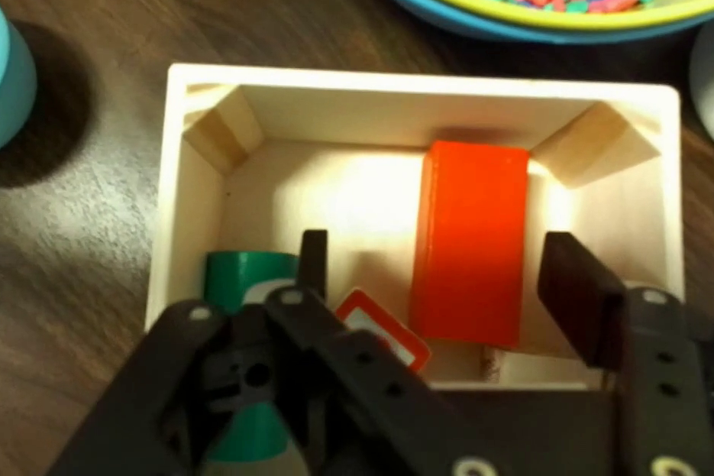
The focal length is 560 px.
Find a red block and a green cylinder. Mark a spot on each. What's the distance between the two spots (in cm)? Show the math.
Red block: at (473, 238), depth ≈ 16.9 cm
Green cylinder: at (248, 273), depth ≈ 16.5 cm
Difference across the image ≈ 6.8 cm
Depth difference = 16.9 - 16.5 = 0.4 cm
Straight-line distance = √(difference across the image² + depth difference²) = √(6.8² + 0.4²) = 6.8 cm
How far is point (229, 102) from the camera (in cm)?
15.0
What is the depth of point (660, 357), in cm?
9.4
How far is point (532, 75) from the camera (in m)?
0.212
